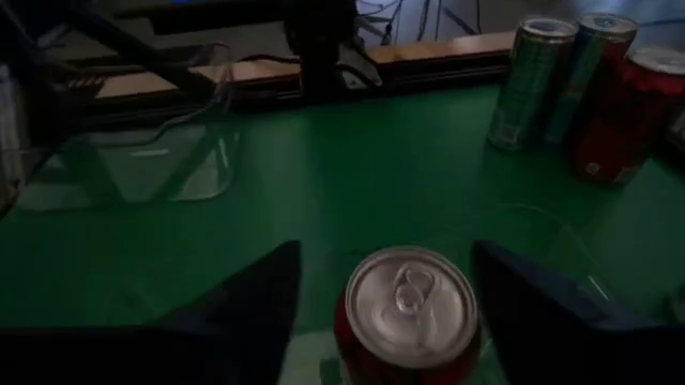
Operator: How far is the fingertip position from the binned can at pixel 607,31, in meters? Format: JSON
Robot: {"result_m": 0.353}
Operator: Work out how much the end effector should move sideways and vertically to point at the red can at pixel 636,91. Measure in meters. Format: JSON Positive means right and down.
Robot: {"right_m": 0.237, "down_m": -0.035}
Operator: How much further along its pointing direction must the tool tip go to reach the level of the red can at pixel 636,91, in meters? Format: JSON
Robot: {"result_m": 0.210}
